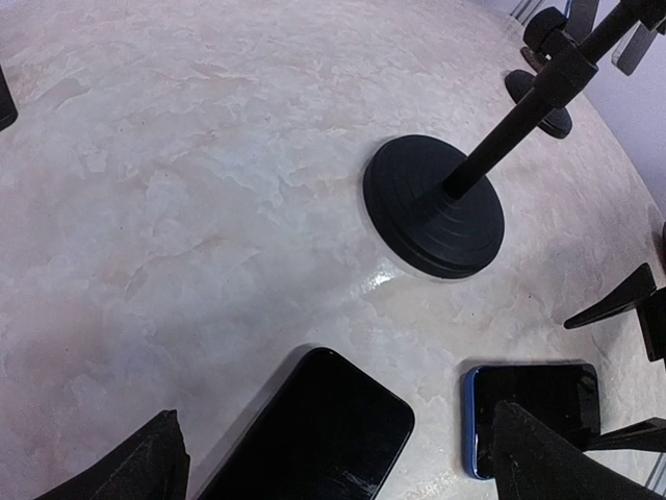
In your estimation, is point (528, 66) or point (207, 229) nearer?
point (207, 229)

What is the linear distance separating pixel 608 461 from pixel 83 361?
0.384 metres

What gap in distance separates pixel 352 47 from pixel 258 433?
32.8 centimetres

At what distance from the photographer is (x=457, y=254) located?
0.225 m

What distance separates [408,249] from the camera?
221 mm

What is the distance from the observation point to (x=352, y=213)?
231 mm

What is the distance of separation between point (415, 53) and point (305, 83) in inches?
6.31

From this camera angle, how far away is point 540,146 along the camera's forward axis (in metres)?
0.364

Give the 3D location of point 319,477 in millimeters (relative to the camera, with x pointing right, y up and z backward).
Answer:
(-7, -107, -151)

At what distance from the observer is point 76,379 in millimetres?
137

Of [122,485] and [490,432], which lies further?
[490,432]

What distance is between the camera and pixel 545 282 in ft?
0.879

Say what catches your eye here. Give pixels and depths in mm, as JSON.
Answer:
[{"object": "black phone", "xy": [312, 427], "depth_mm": 162}]

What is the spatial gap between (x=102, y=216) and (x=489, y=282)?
25.2 centimetres

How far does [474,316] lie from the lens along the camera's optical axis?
228 millimetres

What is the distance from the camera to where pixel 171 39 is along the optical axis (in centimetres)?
24.8

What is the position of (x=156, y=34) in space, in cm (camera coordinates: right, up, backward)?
(-14.8, 18.0, -24.6)

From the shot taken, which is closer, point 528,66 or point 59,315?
point 59,315
